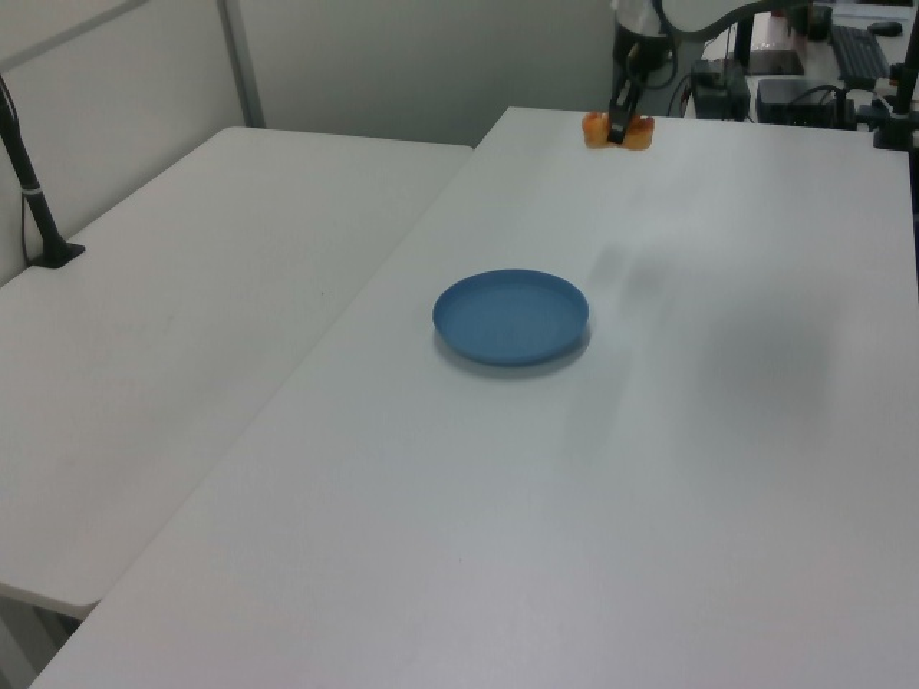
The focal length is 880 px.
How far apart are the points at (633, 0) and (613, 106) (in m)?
0.141
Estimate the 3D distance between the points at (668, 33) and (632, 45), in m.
0.051
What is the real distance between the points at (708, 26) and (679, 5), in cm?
4.1
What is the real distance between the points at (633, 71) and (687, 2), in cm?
20.1
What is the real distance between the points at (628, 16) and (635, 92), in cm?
11.9
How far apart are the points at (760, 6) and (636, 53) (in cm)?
22.7
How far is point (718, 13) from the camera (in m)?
0.971
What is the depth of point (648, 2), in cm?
109.7
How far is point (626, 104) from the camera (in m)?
1.185
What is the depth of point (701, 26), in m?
0.987
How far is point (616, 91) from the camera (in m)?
1.224
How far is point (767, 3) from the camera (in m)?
0.945
